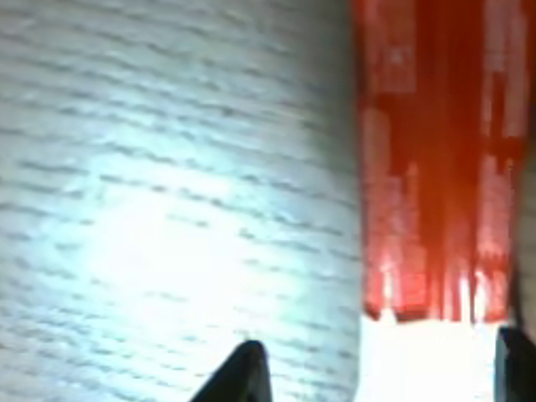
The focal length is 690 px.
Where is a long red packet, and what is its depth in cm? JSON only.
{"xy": [437, 79], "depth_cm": 10.9}
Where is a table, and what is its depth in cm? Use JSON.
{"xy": [75, 188], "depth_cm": 12.5}
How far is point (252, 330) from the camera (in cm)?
13.4
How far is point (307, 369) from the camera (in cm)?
13.7
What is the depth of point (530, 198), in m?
0.126
